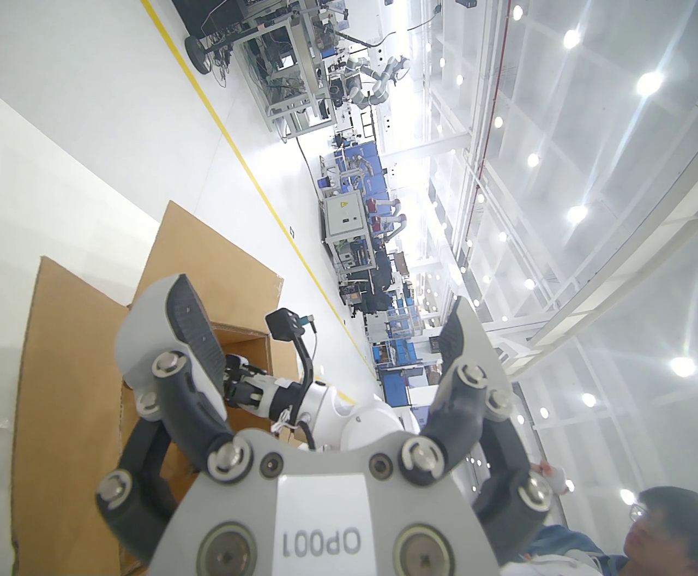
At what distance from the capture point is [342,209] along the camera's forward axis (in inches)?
187.49

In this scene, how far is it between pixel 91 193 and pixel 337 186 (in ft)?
17.207

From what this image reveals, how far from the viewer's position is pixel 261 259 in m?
2.310

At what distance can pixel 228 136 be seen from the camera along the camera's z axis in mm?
2169

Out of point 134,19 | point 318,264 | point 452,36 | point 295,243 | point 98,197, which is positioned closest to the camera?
point 98,197

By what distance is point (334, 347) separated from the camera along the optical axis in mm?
3995

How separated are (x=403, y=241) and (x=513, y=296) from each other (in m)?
3.254

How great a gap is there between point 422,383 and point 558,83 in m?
6.907

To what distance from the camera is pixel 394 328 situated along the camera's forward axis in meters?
6.860

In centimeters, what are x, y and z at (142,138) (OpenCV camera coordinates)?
(-96.6, -73.9, 127.0)

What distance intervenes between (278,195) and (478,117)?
5.289 metres

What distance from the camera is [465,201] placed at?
675.8 cm

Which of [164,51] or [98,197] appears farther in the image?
[164,51]

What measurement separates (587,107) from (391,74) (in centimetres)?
323.1

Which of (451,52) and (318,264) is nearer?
(318,264)

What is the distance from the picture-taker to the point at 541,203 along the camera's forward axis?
5167 mm

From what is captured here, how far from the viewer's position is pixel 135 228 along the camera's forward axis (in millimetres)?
456

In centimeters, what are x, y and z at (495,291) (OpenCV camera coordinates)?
(455.4, 20.7, 713.0)

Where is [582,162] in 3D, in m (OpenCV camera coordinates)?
(4.206, -2.030, 4.072)

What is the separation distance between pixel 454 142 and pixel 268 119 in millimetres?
5069

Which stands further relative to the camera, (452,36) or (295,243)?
(452,36)

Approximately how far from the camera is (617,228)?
12.590ft

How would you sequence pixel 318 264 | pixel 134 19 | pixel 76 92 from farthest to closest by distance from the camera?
pixel 318 264, pixel 134 19, pixel 76 92
